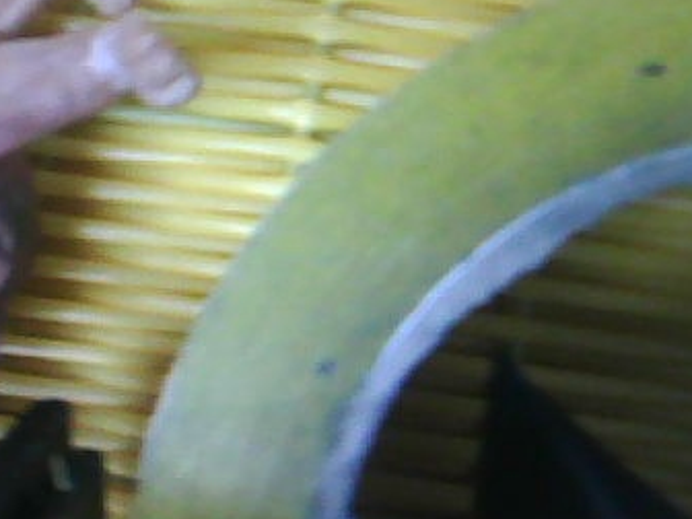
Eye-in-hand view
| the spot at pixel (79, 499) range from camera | 103 millimetres |
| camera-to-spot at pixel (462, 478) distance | 138 millimetres |
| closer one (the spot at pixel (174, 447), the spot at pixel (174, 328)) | the spot at pixel (174, 447) |
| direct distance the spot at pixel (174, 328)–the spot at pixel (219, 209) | 17 millimetres |
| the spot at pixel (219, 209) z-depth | 136 millimetres |
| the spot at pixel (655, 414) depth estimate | 137 millimetres |
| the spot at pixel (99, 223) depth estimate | 136 millimetres |
